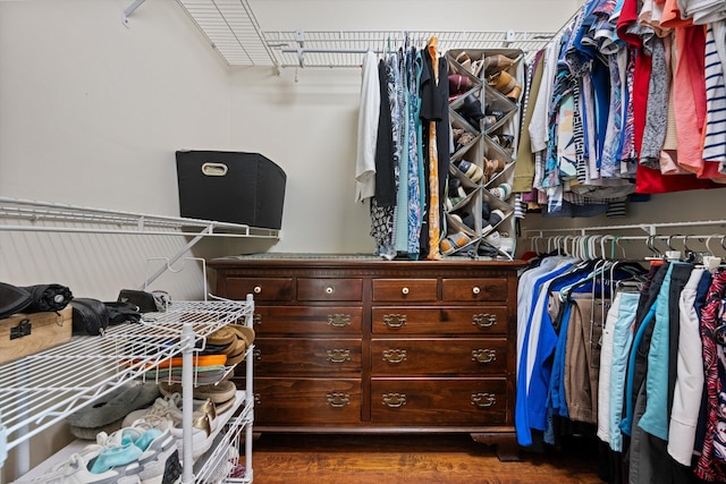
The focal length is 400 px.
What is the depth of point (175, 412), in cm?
112.6
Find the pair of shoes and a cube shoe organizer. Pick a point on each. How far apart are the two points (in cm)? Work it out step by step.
Pair of shoes: pixel (111, 409), depth ≈ 113.0 cm
Cube shoe organizer: pixel (482, 151), depth ≈ 180.5 cm
Offset across the image ≈ 151.8 cm
Depth offset = 180.5 − 113.0 = 67.5 cm
Total distance = √(offset across the image² + depth offset²) = √(151.8² + 67.5²) = 166.1 cm
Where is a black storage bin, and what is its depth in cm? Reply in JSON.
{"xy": [230, 187], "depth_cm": 164.7}
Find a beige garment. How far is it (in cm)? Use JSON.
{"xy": [583, 358], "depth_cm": 148.2}
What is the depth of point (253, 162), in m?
1.653
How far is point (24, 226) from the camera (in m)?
1.055
